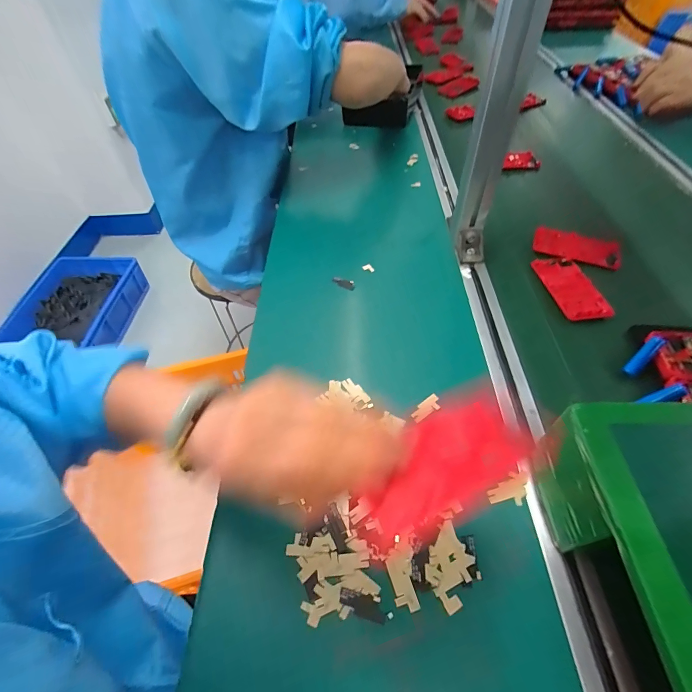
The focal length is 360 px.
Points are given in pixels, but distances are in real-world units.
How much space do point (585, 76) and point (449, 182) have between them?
0.572 m

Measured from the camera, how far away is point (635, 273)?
0.588 meters

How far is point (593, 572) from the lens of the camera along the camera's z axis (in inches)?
12.12

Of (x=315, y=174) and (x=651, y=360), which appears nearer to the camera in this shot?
(x=651, y=360)

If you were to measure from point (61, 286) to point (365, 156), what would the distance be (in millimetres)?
1458

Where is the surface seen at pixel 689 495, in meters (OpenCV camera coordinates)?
(0.233, 0.101, 0.241)

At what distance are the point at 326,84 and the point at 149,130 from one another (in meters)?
0.324

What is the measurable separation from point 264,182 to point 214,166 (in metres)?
0.091

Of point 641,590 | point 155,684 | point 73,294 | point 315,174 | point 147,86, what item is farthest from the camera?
point 73,294

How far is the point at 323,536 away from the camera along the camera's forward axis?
328mm

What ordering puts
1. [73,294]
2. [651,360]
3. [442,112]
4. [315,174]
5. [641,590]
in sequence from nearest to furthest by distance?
[641,590], [651,360], [315,174], [442,112], [73,294]

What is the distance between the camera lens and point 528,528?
32.7 centimetres

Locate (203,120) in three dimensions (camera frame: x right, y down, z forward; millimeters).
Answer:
(-246, -389, 614)

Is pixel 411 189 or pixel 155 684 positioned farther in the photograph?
pixel 411 189

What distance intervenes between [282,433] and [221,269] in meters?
0.691

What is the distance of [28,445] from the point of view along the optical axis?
21.5cm

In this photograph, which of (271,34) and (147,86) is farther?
(147,86)

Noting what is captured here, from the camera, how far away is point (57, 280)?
4.887 ft

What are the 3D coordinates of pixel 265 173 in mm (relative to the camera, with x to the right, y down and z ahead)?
(-152, -328, 676)

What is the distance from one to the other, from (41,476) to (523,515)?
0.378 metres

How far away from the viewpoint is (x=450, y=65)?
1008 mm

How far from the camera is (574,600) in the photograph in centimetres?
29.6

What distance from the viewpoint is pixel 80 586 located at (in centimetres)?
24.9
